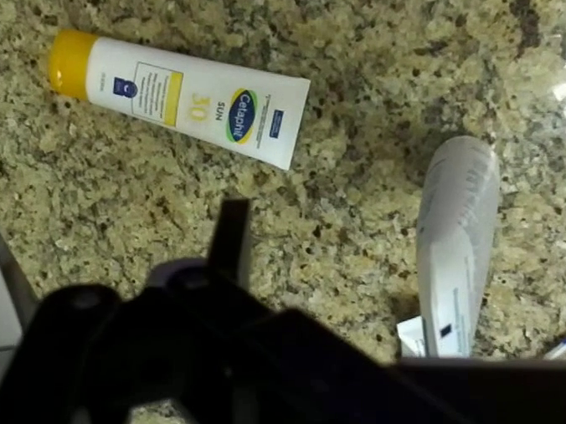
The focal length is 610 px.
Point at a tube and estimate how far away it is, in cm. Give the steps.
Location: (232, 106)
Edge pixels: (48, 63), (299, 125)
Size in the image = sqrt((299 - 48)**2 + (125 - 63)**2) = 259 px
Real size ~ 16.1 cm
Distance from the camera = focal length * real size / size in the image = 610 * 16.1 / 259 = 37.9 cm
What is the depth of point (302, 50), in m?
0.369
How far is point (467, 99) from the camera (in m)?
0.350
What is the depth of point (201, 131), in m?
0.384
